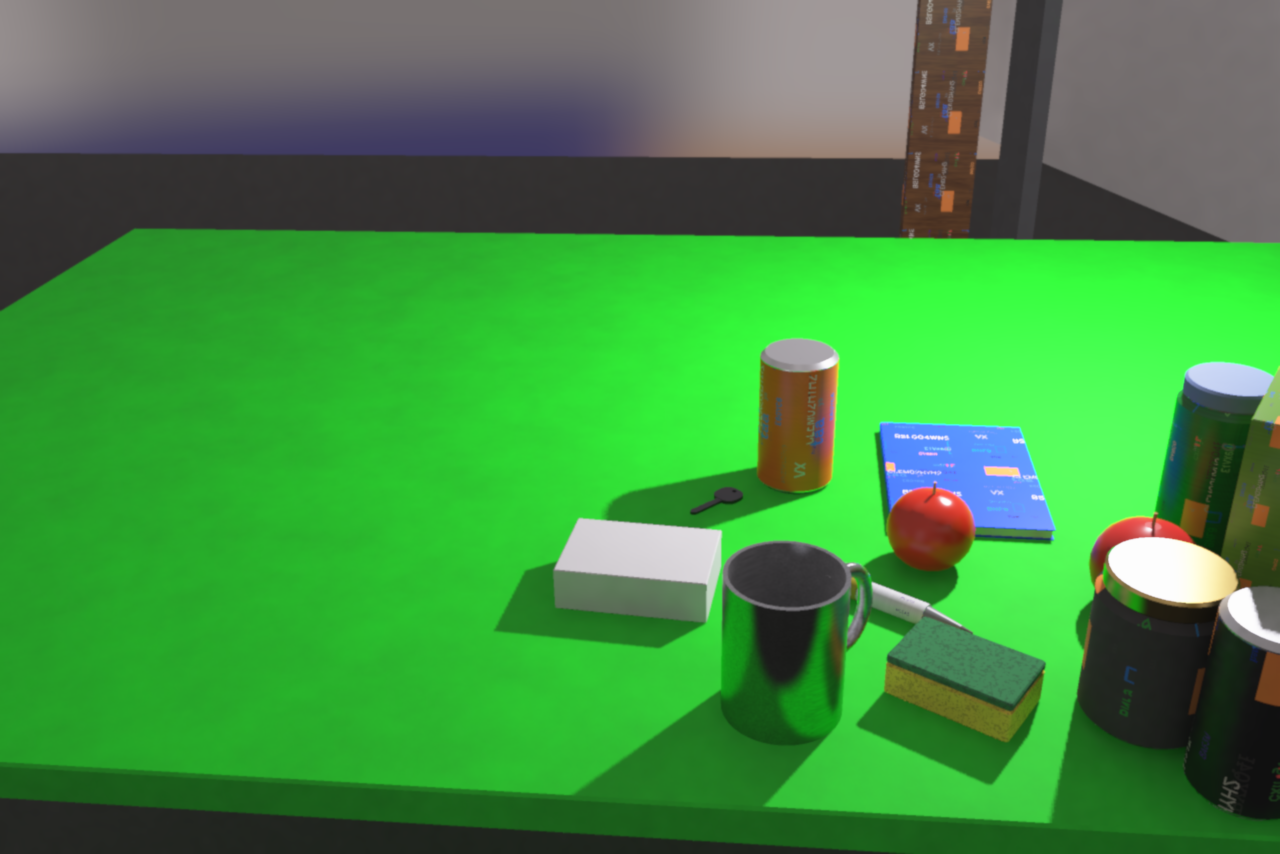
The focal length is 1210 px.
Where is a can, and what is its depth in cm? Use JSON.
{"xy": [797, 415], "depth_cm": 101.6}
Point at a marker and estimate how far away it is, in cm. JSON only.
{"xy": [903, 606], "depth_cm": 87.4}
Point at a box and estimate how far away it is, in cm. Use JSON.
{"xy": [639, 570], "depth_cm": 88.6}
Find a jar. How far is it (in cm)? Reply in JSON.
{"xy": [1208, 449], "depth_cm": 89.6}
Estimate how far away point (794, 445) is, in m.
1.028
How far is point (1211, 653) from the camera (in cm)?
69.0
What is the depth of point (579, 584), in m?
0.890
